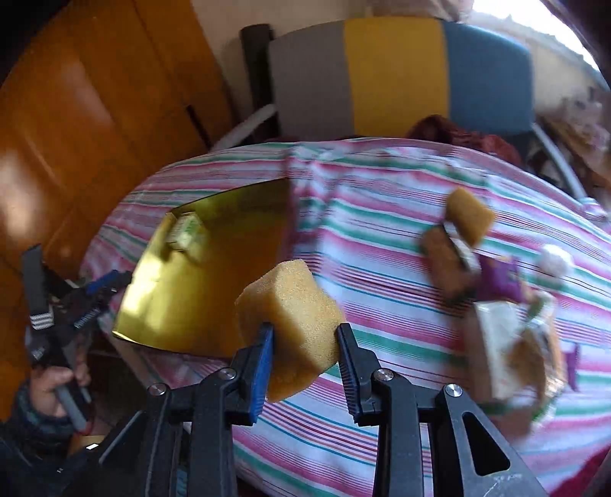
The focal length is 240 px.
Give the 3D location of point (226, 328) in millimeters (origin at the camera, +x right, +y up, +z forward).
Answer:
(-101, -79, 288)

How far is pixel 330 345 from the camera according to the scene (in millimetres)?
109

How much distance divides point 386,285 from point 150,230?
0.557m

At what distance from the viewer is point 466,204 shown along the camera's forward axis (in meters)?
0.249

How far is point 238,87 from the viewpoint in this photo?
111.7 centimetres

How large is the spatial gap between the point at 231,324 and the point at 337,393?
0.520 feet

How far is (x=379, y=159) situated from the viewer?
397 millimetres

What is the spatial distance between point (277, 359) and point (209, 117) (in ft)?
4.850

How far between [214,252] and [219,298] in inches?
3.72

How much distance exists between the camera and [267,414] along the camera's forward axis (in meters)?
0.211

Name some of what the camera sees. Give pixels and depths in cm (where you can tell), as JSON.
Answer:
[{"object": "white ball", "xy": [556, 260]}, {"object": "striped tablecloth", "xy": [382, 268], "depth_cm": 28.3}, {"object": "yellow sponge block", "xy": [292, 319], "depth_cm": 11.0}, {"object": "white box", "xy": [497, 344], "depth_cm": 15.3}, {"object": "gold tray", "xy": [214, 291], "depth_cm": 32.9}]

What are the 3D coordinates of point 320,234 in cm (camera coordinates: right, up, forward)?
(2.2, 4.5, 31.7)

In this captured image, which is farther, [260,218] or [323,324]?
[260,218]

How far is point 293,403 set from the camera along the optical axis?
0.214m

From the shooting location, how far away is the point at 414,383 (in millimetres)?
199

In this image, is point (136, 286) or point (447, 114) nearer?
point (136, 286)

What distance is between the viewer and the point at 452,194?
0.260 metres
